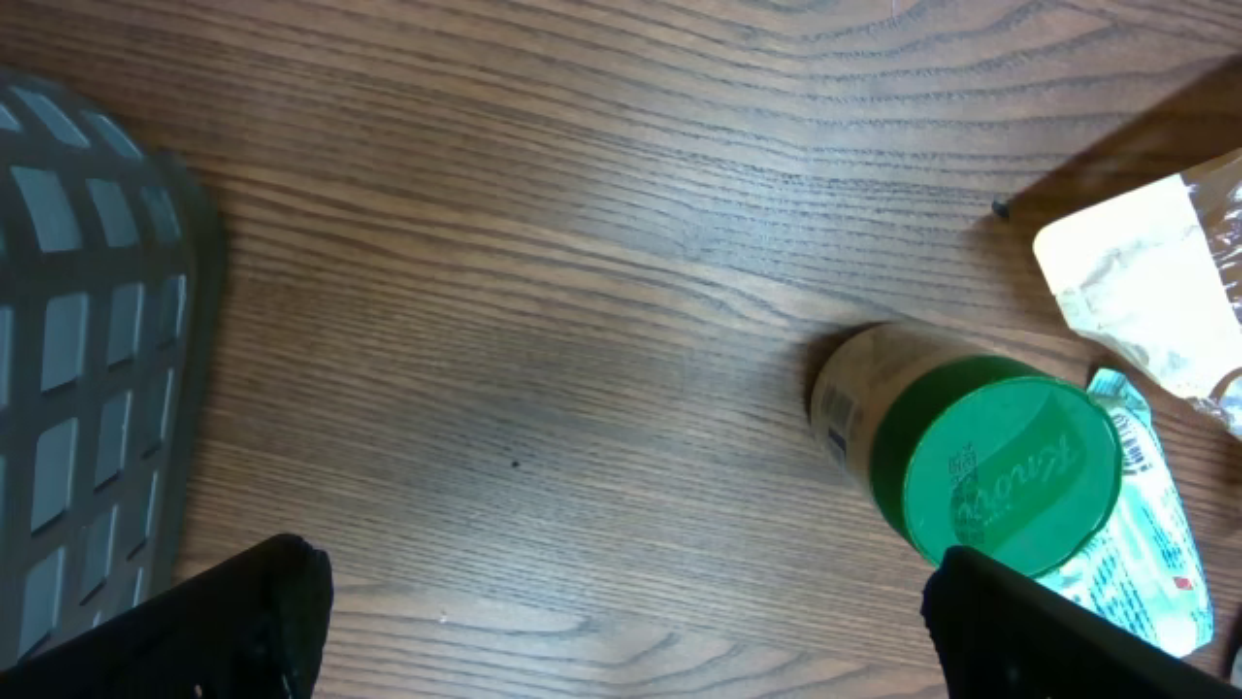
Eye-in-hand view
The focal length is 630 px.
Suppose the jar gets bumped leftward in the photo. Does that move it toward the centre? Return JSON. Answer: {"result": "yes"}
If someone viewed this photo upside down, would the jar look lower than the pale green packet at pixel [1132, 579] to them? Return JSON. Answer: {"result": "yes"}
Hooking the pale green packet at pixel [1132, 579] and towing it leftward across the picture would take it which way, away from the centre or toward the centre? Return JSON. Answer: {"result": "toward the centre"}
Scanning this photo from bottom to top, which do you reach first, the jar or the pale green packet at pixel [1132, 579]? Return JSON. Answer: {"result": "the pale green packet"}
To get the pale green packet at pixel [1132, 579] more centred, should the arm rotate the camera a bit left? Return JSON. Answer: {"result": "no"}
